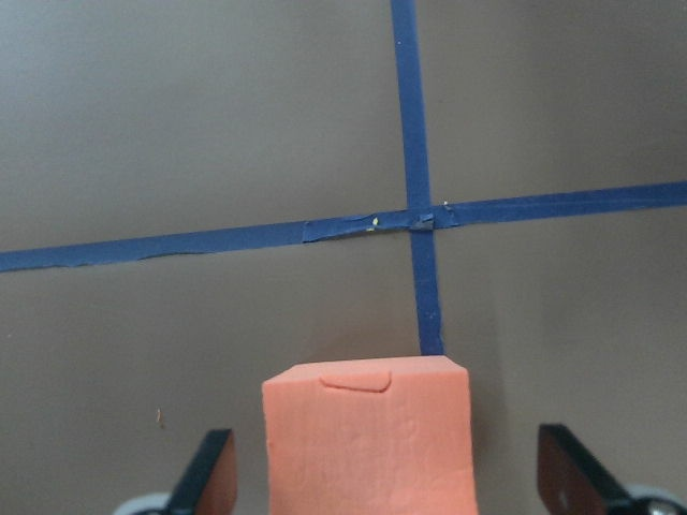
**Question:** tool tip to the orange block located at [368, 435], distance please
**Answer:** 1.9 centimeters.

